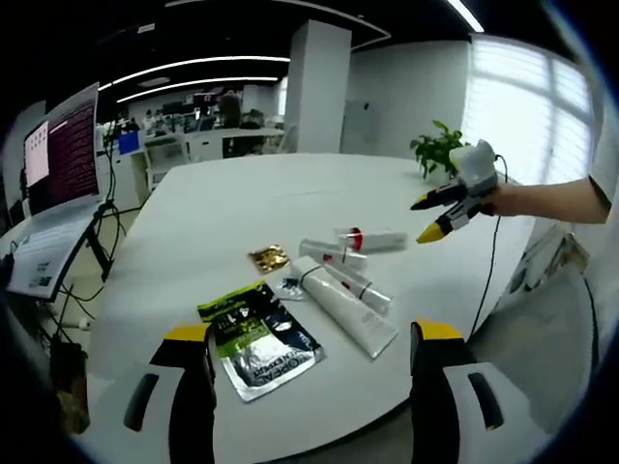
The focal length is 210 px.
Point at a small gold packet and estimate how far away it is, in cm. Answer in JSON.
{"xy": [271, 257], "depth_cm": 37.2}
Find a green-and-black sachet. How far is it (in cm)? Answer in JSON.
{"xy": [257, 338], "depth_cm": 23.0}
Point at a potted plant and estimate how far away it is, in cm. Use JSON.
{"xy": [439, 149], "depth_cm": 83.6}
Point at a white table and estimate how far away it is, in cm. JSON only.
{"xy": [241, 208], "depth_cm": 52.8}
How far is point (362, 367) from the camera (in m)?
0.209
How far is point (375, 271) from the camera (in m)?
0.366
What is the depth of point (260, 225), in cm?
46.3
